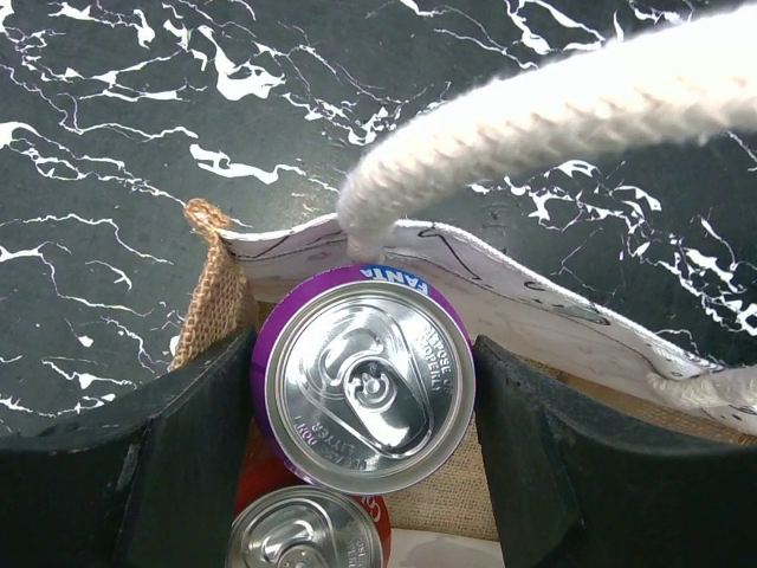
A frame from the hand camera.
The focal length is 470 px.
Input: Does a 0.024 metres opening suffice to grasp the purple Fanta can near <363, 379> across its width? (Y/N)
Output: N
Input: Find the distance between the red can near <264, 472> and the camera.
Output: 0.153 metres
